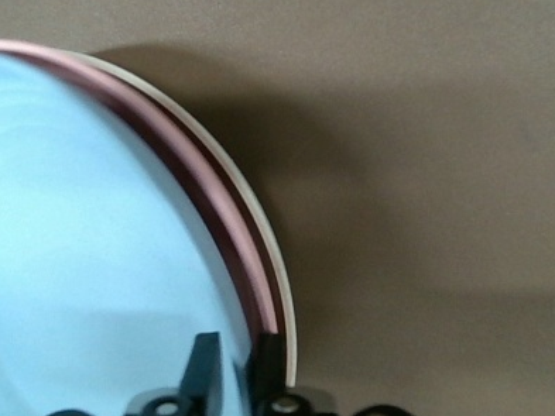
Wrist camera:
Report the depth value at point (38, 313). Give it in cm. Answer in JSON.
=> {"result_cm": 21}
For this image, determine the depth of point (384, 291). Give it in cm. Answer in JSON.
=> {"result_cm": 19}
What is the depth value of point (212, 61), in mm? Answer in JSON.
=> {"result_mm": 190}
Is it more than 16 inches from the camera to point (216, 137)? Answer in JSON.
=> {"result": false}
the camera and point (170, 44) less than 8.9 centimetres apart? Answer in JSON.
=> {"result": false}
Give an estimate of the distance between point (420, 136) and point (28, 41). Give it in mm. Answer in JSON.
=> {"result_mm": 157}
